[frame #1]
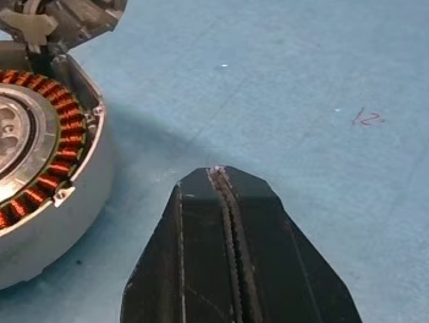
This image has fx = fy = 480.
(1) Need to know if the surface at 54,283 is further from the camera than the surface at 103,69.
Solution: no
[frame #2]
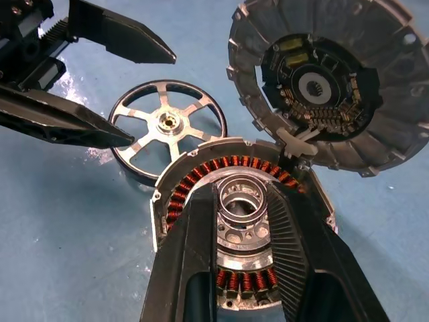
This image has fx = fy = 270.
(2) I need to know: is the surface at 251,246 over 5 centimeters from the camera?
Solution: yes
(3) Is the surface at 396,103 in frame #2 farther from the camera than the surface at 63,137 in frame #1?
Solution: no
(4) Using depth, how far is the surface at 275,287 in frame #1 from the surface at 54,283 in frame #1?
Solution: 11.1 centimeters
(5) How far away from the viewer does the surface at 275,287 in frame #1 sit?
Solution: 6.8 centimeters
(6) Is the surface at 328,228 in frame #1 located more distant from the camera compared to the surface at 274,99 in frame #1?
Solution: no
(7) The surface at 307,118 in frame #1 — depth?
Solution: 20.2 centimeters
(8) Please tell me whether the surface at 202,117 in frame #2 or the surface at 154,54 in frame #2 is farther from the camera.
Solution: the surface at 202,117 in frame #2
